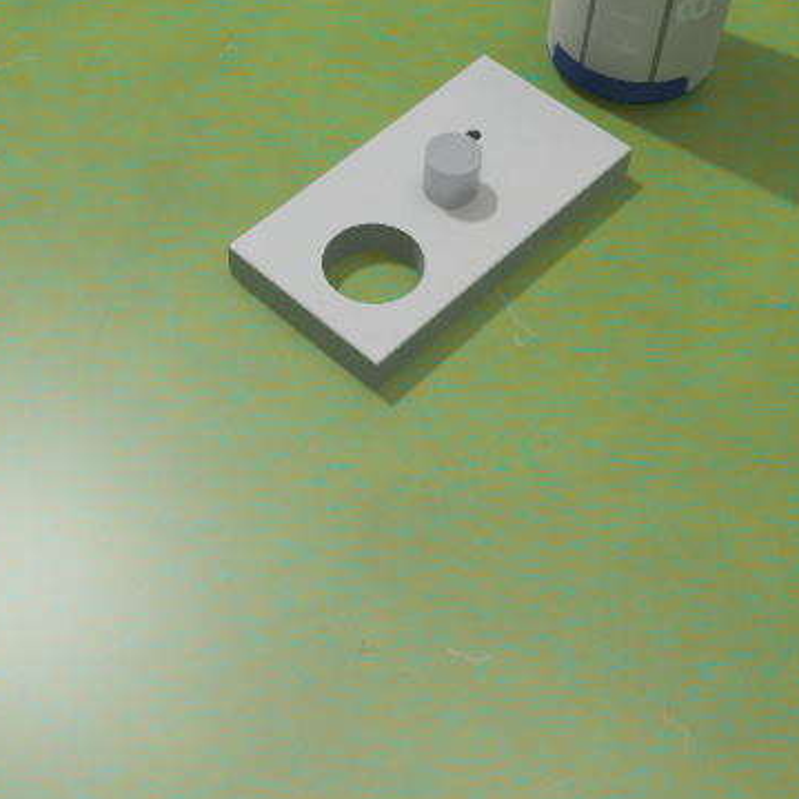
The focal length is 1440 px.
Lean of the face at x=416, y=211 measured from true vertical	90 degrees
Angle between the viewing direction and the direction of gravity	34 degrees
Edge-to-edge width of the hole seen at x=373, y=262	0.03 m
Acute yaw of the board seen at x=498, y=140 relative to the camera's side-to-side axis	47 degrees
